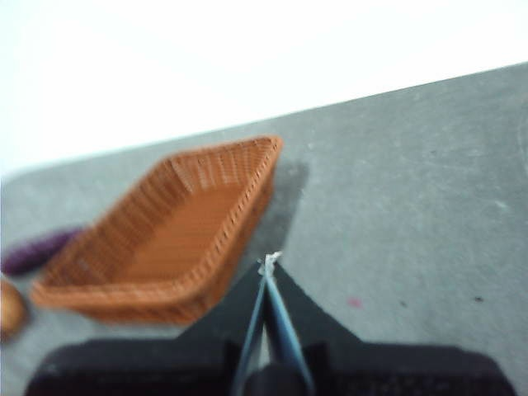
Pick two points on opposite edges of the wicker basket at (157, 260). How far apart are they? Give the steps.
Real span ≈ 26.5 cm
Edge pixels: (93, 317), (280, 150)
Apparent span = sqrt((280 - 93)^2 + (317 - 150)^2) = 251 px
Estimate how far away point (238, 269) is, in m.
0.379
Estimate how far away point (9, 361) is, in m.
0.366
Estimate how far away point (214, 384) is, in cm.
5.3
